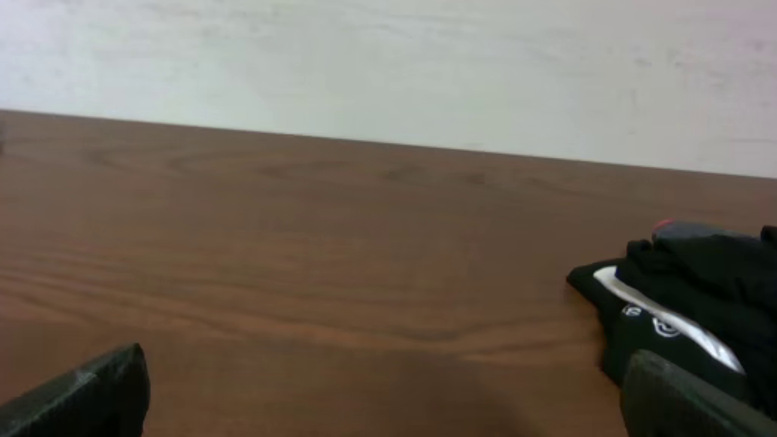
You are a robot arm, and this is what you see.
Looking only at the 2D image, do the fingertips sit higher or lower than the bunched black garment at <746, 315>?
In the 2D image, the fingertips appear lower than the bunched black garment at <746, 315>.

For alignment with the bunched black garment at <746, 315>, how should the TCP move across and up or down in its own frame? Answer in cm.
You'd move 21.3 cm right and 10.4 cm down.

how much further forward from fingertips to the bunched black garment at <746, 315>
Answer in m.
Something like 0.162 m.

